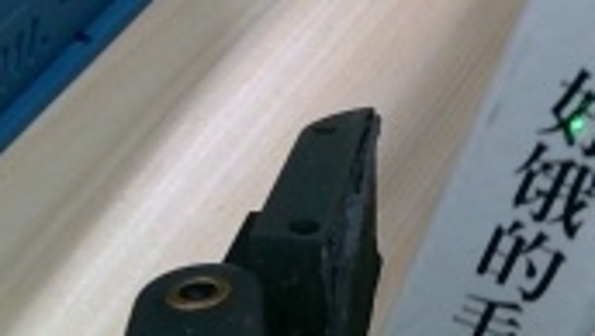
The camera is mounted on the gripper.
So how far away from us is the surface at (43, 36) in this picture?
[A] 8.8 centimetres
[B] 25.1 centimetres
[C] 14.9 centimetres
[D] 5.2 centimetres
B
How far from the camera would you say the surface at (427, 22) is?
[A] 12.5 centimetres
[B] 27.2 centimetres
B
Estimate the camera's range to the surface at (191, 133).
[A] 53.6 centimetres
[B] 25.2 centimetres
B
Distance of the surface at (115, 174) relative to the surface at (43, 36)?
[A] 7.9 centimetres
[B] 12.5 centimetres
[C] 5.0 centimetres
C
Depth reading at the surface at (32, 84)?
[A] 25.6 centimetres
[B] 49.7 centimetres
A
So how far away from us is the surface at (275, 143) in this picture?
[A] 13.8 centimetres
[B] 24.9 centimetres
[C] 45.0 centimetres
B
